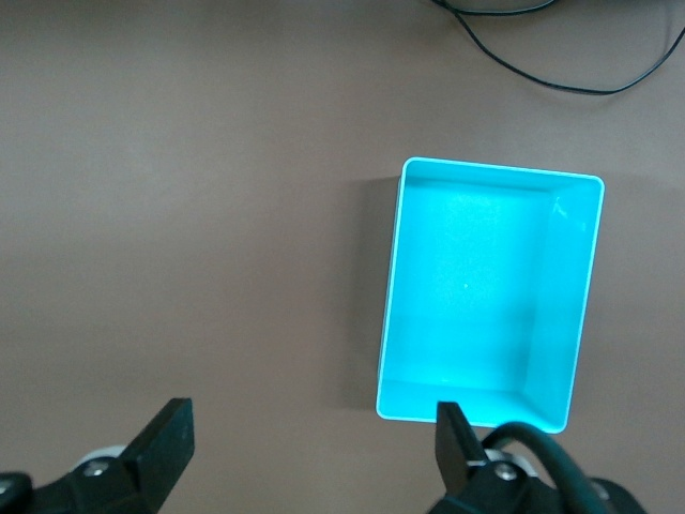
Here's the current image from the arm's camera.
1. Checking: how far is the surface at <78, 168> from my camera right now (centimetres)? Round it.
58cm
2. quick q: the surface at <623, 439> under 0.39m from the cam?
Nope
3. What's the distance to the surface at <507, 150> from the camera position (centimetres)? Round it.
58cm
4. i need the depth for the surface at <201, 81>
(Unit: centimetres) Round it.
57cm
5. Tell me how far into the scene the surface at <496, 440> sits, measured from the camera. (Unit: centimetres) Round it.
13cm
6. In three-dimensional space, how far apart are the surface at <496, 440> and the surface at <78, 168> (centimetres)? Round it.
64cm
